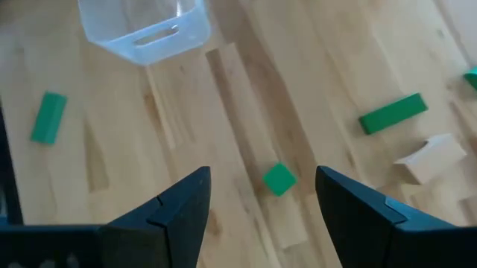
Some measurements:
Since the green cube @ column 279, row 178 won't move, the white bin @ column 146, row 30 must go to the right in the image to meet it.
Moving the small plain light-wood block @ column 441, row 152 over to the white bin @ column 146, row 30 requires a horizontal shift in the frame to the left.
The side of the image the green block @ column 410, row 106 must move toward to reach the white bin @ column 146, row 30 is the left.
Vertical direction in the photo, the white bin @ column 146, row 30 to the green block @ column 410, row 106: down.
Vertical direction in the photo, the small plain light-wood block @ column 441, row 152 to the green block @ column 410, row 106: up.
